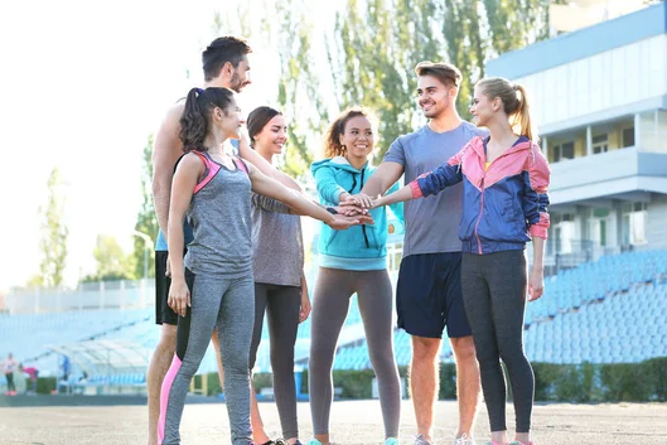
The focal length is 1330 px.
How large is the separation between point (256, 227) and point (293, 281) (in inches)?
14.2

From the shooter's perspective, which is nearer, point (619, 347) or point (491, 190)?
point (491, 190)

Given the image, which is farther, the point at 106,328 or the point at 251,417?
the point at 106,328

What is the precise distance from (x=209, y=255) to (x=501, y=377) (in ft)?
5.41

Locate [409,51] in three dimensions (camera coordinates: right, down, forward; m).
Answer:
(2.90, -6.58, 51.09)

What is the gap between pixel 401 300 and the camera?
7.25 metres

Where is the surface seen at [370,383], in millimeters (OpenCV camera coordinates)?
(796, 3513, 28915)

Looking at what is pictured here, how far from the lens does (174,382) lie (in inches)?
254

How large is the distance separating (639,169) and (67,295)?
30124 mm

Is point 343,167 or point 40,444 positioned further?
point 40,444

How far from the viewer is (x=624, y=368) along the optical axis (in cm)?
2310

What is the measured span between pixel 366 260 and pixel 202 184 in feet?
4.59

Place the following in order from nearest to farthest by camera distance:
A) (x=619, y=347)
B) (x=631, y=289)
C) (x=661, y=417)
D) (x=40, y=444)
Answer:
(x=40, y=444) < (x=661, y=417) < (x=619, y=347) < (x=631, y=289)

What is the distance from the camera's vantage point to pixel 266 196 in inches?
273

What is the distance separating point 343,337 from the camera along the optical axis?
39189 mm

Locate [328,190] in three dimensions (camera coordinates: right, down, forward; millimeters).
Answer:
(-28, -177, 7464)

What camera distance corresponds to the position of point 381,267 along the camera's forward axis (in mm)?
7558

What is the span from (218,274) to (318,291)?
50.2 inches

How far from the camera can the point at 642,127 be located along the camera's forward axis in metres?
42.9

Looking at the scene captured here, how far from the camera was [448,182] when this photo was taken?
7097mm

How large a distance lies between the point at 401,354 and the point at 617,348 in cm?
745

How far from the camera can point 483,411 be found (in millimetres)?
15818

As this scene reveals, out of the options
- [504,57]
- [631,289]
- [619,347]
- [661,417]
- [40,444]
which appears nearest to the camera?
[40,444]
